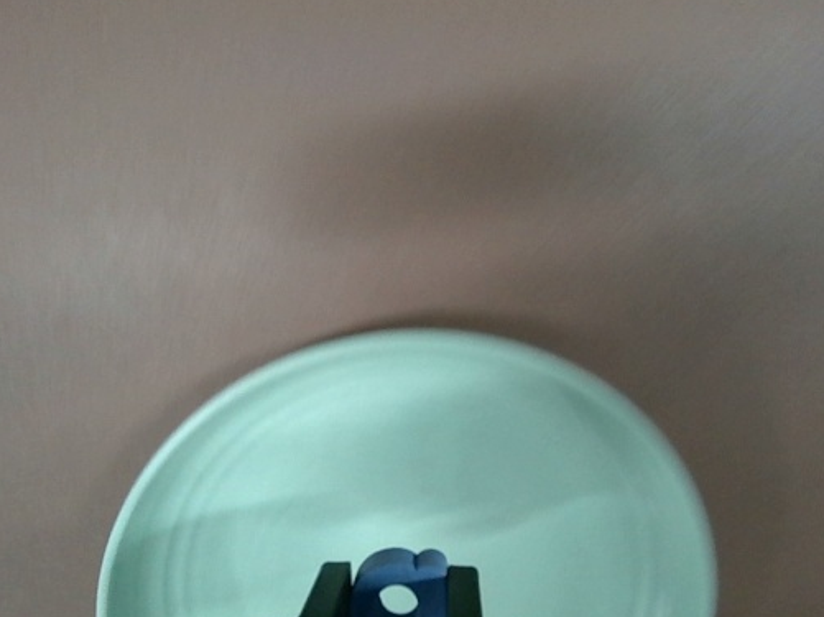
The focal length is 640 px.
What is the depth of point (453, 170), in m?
0.200
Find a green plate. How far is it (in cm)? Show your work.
Location: (477, 448)
Edge pixels: (131, 489), (706, 521)
Size in the image = √((706 - 131)² + (521 - 489)²) = 576 px
Real size ≈ 17.9 cm
Depth = focal length · real size / size in the image = 640 · 17.9 / 576 = 19.9 cm
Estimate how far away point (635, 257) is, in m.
0.212
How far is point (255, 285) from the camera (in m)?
0.203
